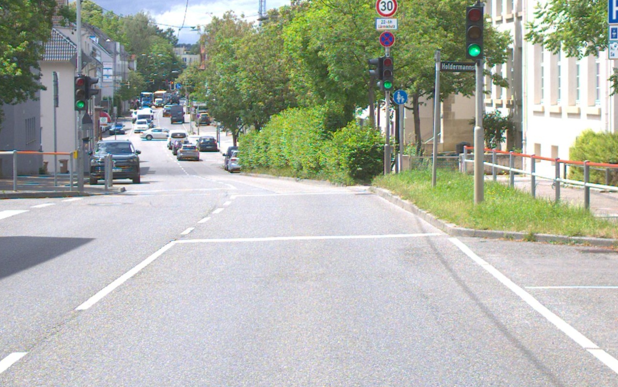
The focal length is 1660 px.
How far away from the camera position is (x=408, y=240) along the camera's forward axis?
24.4 metres

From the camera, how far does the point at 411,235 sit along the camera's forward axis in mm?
25485

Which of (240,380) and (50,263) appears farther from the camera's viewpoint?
(50,263)

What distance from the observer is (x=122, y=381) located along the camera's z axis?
10569 millimetres

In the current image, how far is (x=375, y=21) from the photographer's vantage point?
47892 millimetres

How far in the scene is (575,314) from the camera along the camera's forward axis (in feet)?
48.6

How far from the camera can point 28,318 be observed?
47.9 feet

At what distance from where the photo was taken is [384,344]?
12.4 metres

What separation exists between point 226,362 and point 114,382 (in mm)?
1198

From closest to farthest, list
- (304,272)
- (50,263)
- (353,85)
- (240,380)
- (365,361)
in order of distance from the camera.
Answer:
1. (240,380)
2. (365,361)
3. (304,272)
4. (50,263)
5. (353,85)

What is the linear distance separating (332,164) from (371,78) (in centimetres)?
868

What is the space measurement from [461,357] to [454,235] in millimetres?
13214

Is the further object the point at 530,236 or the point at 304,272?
the point at 530,236

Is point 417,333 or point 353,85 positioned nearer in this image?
point 417,333

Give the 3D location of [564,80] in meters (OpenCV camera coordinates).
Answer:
(8.59, -3.77, 55.88)

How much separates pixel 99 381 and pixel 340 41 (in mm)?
37104

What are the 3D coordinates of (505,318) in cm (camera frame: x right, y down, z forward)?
(169, 107, 1442)

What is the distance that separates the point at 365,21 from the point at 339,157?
7.62 meters

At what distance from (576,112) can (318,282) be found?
37.5 metres

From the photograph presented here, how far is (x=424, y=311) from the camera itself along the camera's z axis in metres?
15.0

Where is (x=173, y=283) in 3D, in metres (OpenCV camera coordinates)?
(-1.46, 0.96, 17.91)

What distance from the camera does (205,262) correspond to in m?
21.0

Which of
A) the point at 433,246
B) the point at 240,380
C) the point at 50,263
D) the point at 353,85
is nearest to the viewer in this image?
the point at 240,380
